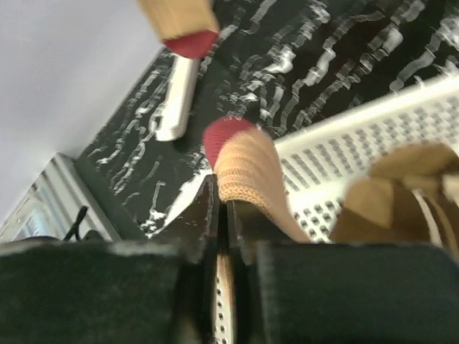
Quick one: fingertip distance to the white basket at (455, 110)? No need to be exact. 213 millimetres.
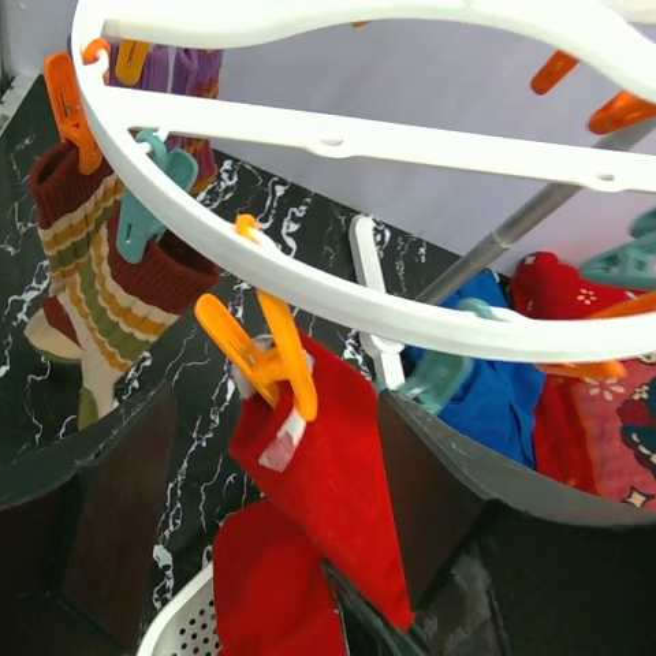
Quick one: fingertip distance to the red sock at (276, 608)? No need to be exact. 163 millimetres.
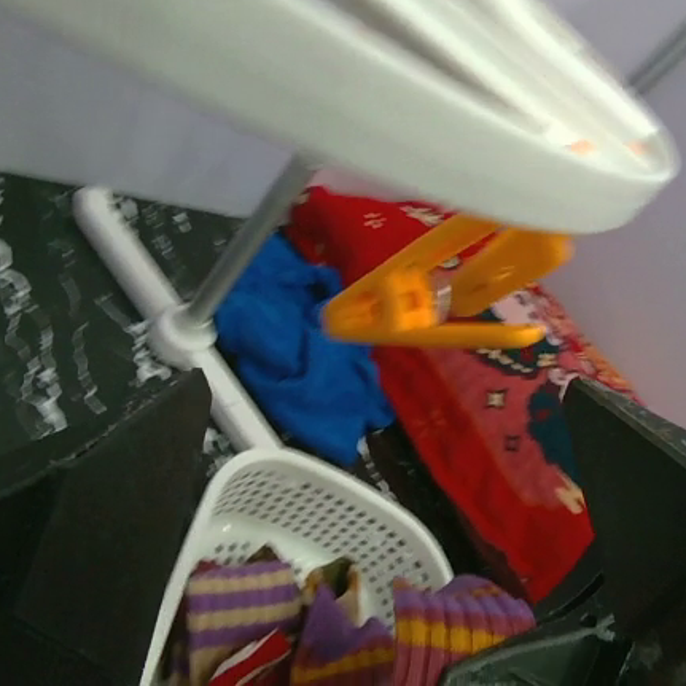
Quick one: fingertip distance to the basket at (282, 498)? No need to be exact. 417 millimetres.
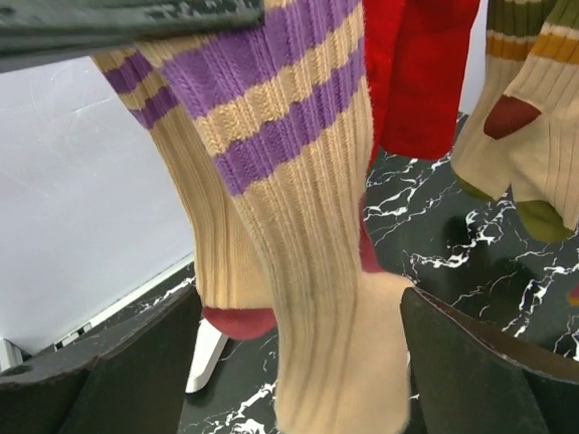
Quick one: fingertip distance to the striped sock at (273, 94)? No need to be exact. 78 millimetres.
